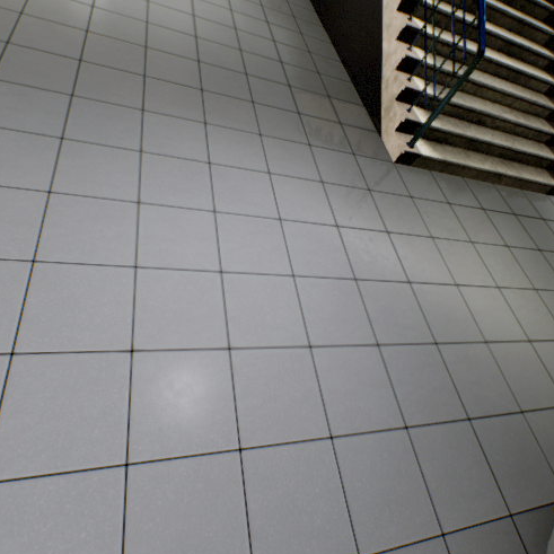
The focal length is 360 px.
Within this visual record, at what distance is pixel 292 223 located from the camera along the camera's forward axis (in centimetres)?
272

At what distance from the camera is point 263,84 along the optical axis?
372 centimetres

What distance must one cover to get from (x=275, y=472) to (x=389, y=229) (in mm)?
2149

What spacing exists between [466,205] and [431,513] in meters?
3.01

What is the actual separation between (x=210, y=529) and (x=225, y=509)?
91 mm

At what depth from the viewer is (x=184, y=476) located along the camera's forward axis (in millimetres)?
1599

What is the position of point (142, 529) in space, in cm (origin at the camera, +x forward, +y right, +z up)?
(145, -53, -99)

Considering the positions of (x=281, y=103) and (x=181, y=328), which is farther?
(x=281, y=103)

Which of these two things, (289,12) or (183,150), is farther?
(289,12)

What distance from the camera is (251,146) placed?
305 centimetres

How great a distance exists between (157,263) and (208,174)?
913mm

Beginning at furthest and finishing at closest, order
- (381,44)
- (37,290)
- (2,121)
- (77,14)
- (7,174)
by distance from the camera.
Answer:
1. (381,44)
2. (77,14)
3. (2,121)
4. (7,174)
5. (37,290)

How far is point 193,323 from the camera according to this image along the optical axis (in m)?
1.99

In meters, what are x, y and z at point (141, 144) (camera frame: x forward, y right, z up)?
(2.58, -1.00, 0.97)

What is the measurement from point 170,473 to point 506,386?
231cm

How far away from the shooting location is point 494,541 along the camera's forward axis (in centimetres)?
198

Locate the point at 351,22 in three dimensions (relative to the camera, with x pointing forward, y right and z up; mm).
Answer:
(4799, 1008, 3481)

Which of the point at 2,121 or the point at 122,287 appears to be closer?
the point at 122,287

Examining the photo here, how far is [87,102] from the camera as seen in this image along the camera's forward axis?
8.58 ft

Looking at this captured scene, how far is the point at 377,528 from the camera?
5.87 ft

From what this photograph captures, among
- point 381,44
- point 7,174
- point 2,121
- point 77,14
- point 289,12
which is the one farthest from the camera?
point 289,12

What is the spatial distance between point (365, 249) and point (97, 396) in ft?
6.83

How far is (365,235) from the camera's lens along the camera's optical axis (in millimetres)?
2960
